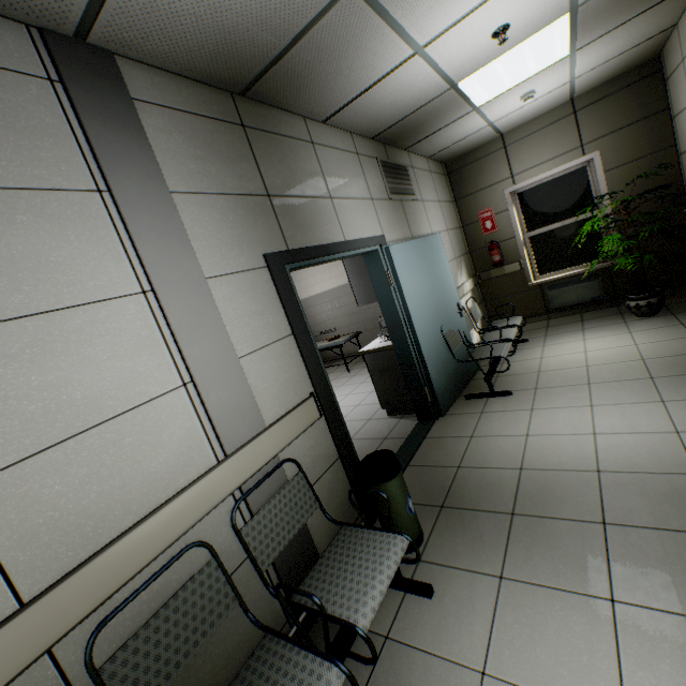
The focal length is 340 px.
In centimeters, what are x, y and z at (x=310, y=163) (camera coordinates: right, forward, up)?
(-28, 295, 154)

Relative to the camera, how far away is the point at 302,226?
8.89 feet

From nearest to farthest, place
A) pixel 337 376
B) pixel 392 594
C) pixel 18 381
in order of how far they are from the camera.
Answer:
pixel 18 381
pixel 392 594
pixel 337 376

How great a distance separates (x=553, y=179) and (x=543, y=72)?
2315 mm

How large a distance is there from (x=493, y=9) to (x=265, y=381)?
3.05m

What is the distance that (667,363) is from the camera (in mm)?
3457

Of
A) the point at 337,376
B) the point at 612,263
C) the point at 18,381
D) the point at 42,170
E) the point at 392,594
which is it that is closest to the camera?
the point at 18,381

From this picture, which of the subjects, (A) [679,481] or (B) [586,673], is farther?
(A) [679,481]

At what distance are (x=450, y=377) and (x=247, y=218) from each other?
3.06 meters

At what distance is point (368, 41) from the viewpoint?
90.7 inches

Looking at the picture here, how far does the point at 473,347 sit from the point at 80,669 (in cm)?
444

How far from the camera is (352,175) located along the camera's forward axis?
3500 millimetres

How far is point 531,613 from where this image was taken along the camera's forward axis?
66.8 inches

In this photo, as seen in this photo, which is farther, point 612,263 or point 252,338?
point 612,263

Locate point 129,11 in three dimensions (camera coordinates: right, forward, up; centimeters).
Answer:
(-96, 155, 150)

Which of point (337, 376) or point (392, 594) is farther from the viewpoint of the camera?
point (337, 376)

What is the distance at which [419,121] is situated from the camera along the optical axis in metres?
3.97

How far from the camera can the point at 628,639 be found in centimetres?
147

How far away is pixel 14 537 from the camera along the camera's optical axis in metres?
1.16

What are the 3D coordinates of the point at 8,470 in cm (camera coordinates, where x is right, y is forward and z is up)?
(-115, 118, -44)

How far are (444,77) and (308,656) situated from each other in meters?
4.28

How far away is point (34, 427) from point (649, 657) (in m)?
2.56

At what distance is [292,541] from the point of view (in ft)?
6.65
